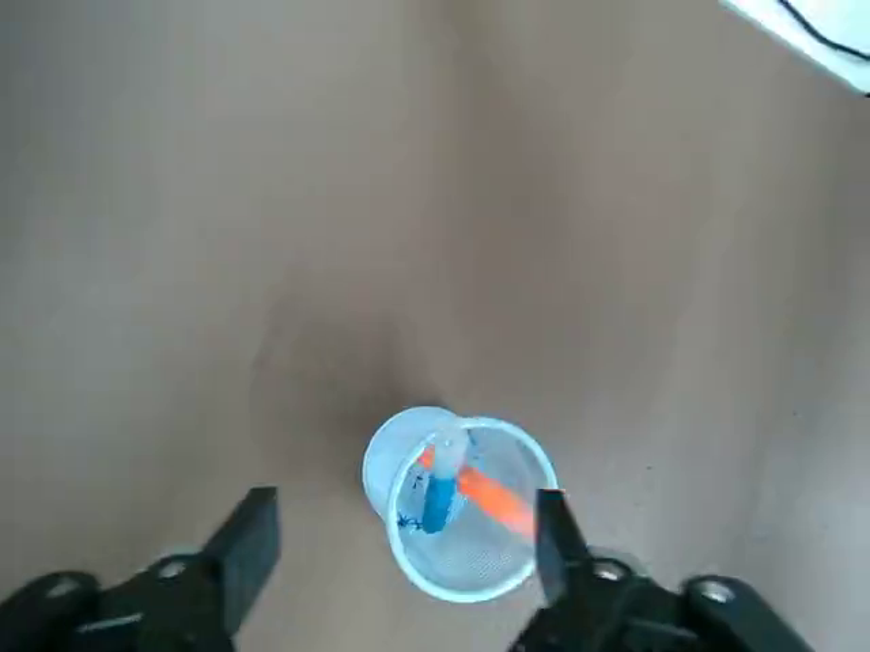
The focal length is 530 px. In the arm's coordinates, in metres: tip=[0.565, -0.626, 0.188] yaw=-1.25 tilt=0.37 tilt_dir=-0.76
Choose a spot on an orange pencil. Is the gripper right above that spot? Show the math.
Orange pencil: pixel (499, 503)
Spot straight below the gripper: (332, 426)
Error right in the picture ≈ 0.084 m
Error up in the picture ≈ -0.037 m
Picture right, in the arm's axes = (cos(yaw), sin(yaw)) = (cos(-1.25), sin(-1.25)) = (0.315, -0.949)
Picture up, in the arm's axes = (-sin(yaw), cos(yaw)) = (0.949, 0.315)
Move = error right · picture right + error up · picture up = 0.084 · (0.315, -0.949) + (-0.037) · (0.949, 0.315) = (-0.009, -0.091) m
Target = tip + move = (0.565, -0.626) + (-0.009, -0.091) = (0.556, -0.717) m
Length of the move = √((-0.009)² + (-0.091)²) = 0.091 m
Lined up (within 0.02 m)? 0.091 ≥ 0.02, so no
